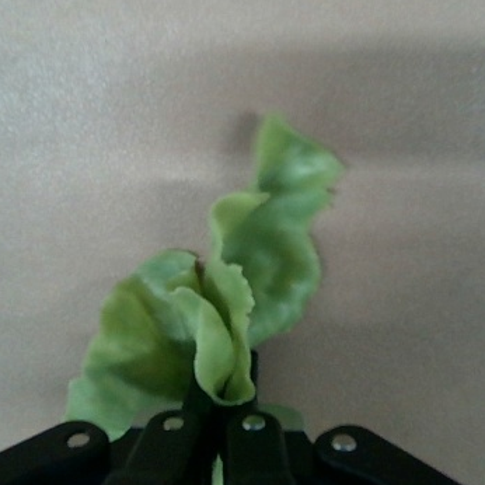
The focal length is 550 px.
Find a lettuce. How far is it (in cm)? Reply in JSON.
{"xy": [180, 320], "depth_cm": 14.6}
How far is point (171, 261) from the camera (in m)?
0.15
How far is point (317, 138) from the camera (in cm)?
15.1
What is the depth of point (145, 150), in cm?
15.3
